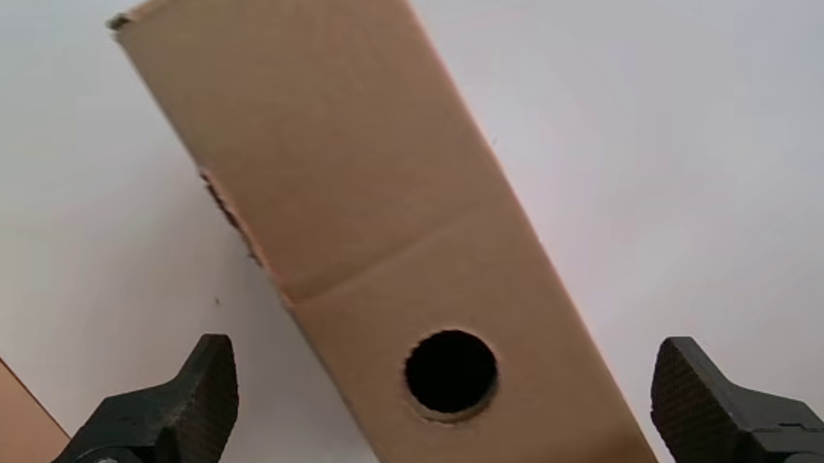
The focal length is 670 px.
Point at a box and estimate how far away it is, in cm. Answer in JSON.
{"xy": [282, 55], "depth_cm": 11.9}
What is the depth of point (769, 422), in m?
0.121
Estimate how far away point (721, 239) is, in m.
0.334
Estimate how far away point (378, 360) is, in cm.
13.3
